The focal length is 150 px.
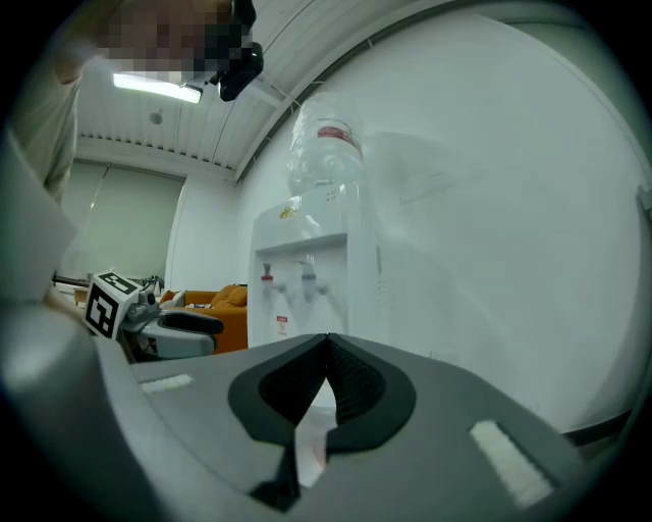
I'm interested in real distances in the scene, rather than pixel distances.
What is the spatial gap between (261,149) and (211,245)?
71.48 inches

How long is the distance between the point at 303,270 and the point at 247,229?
1876mm

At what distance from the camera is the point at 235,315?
582mm

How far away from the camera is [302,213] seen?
295 mm

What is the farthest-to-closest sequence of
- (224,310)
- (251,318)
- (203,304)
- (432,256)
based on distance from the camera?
(203,304) → (224,310) → (432,256) → (251,318)

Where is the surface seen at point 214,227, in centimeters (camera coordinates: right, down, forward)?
(-201.0, -54.2, 233.7)

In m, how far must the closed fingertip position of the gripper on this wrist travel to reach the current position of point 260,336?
0.312

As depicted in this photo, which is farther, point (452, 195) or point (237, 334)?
point (237, 334)

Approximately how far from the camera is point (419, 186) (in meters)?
0.458

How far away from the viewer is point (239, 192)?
265.0 cm

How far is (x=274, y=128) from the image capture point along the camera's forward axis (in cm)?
173.0

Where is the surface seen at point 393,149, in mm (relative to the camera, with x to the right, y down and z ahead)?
(277, -457, 534)

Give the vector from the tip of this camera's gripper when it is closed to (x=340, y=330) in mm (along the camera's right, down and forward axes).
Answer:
(30, 74, 147)

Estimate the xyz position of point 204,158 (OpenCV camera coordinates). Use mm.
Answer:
(-2317, -1877, 2108)

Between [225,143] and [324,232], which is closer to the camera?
[324,232]

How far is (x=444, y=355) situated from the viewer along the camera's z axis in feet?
1.150

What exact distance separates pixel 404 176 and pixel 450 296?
0.438 metres

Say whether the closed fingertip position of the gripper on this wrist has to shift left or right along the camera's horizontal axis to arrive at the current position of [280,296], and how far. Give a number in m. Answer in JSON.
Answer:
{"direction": "left", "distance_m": 0.100}

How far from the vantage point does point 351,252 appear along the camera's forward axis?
0.805 feet

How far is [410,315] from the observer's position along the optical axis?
0.446 metres

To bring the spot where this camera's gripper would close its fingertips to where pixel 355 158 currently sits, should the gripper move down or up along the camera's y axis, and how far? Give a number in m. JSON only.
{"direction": "up", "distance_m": 0.342}

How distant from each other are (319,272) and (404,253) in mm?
337

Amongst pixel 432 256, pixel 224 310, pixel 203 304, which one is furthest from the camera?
pixel 203 304

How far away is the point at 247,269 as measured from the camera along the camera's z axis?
5.432ft

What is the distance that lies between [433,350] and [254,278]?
1.845ft

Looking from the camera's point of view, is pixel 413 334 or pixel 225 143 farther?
pixel 225 143

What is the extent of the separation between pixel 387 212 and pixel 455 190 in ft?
0.807
